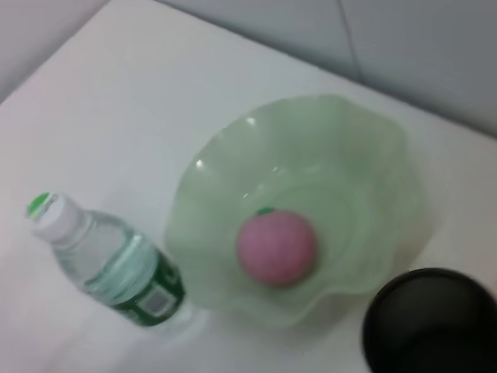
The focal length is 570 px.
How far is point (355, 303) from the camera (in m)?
0.46
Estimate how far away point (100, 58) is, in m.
0.74
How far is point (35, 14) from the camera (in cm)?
74.9
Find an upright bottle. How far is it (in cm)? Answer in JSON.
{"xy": [109, 261], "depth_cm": 41.0}
